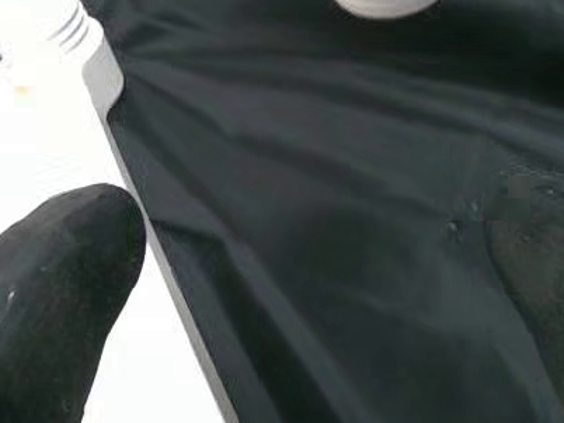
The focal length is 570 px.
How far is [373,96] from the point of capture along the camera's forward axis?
24.4cm

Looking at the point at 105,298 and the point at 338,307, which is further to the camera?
the point at 338,307

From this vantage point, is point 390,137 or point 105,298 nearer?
point 105,298

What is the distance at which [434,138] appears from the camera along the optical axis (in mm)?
227

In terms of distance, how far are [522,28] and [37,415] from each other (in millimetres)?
252

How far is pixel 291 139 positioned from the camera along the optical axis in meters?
0.240

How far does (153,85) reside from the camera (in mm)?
277

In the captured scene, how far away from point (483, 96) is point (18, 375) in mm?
215

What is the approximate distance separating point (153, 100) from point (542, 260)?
22.0cm

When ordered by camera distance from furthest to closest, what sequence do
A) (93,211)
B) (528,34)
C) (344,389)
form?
(528,34) → (344,389) → (93,211)

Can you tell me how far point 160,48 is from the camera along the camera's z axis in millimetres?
292

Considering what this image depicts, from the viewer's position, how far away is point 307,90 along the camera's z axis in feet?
0.829

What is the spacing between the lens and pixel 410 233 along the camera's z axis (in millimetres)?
206

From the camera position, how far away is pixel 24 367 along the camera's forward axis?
62 millimetres

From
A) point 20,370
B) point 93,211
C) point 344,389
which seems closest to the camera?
point 20,370

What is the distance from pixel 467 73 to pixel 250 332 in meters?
0.142

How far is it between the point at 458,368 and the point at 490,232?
3.42 inches

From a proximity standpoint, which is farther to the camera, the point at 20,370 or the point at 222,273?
the point at 222,273

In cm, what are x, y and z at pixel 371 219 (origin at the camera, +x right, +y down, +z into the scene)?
(3.3, 0.3, 21.3)

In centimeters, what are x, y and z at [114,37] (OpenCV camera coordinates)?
(-9.2, -9.6, 30.5)

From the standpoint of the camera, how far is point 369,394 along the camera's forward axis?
0.581ft

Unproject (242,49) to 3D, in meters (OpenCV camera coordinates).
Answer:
(-0.020, -0.080, 0.277)

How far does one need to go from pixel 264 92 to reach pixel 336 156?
0.051 meters
